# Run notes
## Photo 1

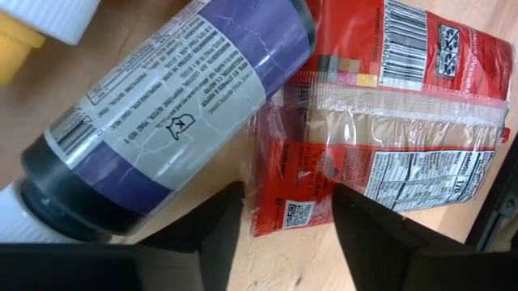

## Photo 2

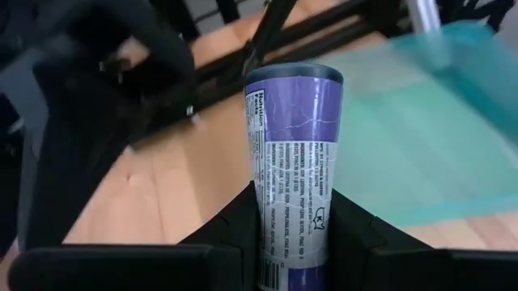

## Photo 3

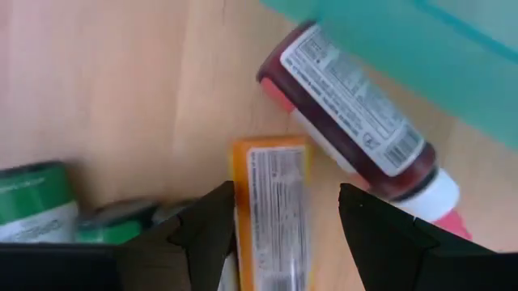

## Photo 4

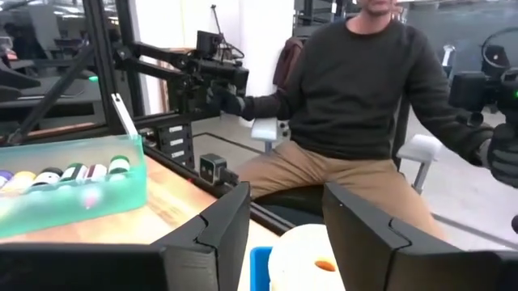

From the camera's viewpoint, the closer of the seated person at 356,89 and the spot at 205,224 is the spot at 205,224.
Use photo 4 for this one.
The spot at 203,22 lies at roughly 343.5 cm from the camera.
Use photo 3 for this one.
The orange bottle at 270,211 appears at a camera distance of 10.4 cm.
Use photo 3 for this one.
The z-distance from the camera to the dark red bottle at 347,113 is 9.8 cm.
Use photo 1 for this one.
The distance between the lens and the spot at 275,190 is 9.3 cm.
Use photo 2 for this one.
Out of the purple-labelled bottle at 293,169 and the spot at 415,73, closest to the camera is the purple-labelled bottle at 293,169.
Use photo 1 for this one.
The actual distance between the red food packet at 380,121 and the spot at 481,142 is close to 7.4 cm.
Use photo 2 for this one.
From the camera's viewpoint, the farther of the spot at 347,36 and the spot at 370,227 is the spot at 347,36.
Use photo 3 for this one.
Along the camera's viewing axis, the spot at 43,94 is 14.0 cm out.
